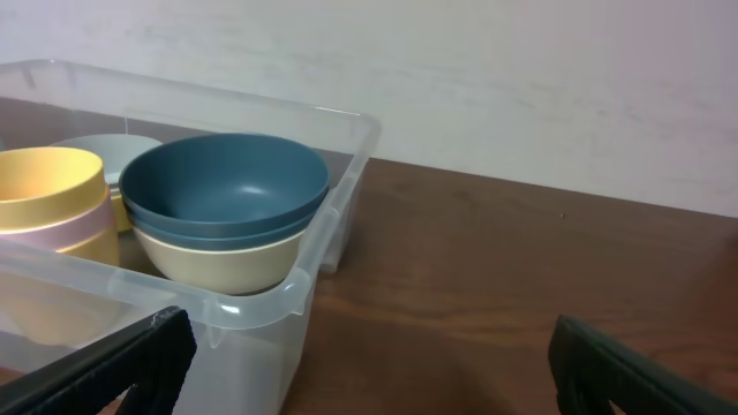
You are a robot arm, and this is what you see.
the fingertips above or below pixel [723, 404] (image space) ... Above
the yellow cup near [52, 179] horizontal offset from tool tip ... Left: 0.204 m
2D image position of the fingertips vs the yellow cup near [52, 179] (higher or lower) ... Lower
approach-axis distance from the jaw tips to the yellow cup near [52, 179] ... 0.152 m
